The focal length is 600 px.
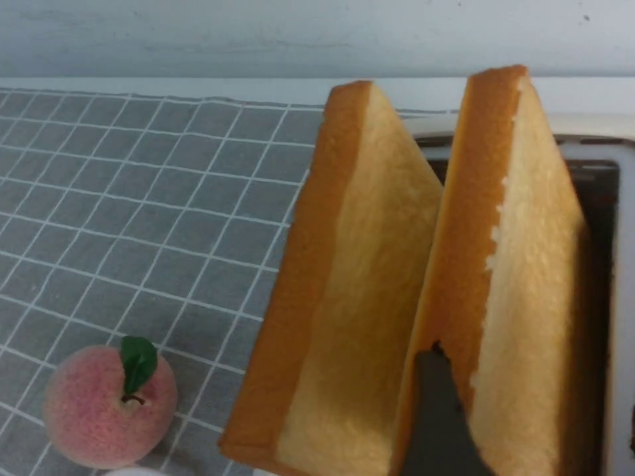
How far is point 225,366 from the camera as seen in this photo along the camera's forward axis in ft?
1.324

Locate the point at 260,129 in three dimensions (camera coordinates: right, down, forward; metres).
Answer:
(-0.049, -0.094, 0.523)

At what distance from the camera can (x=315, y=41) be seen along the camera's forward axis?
0.525 m

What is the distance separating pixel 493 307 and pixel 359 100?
2.97 inches

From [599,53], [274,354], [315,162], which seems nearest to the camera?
[274,354]

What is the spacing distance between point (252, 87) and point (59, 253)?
229 mm

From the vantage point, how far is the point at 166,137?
56.6cm

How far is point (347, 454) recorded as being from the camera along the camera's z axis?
0.490ft

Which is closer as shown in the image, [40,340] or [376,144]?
[376,144]

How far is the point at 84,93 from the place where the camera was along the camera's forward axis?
66.3 centimetres

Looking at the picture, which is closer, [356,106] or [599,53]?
[356,106]

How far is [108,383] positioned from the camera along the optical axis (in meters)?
0.346

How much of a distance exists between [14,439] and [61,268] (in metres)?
0.147

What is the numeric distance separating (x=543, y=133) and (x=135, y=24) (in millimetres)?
539

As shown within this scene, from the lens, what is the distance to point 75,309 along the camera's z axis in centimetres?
48.2

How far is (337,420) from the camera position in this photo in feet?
0.481

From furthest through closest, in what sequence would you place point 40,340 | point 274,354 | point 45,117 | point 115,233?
point 45,117
point 115,233
point 40,340
point 274,354

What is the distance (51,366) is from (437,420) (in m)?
0.437

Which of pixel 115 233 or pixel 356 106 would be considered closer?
pixel 356 106

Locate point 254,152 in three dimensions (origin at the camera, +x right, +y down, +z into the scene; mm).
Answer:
(-54, -73, 510)

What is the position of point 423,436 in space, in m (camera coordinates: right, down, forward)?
(0.015, 0.028, 0.086)

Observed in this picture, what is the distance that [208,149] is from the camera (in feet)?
1.751

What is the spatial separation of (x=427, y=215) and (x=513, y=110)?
0.051m
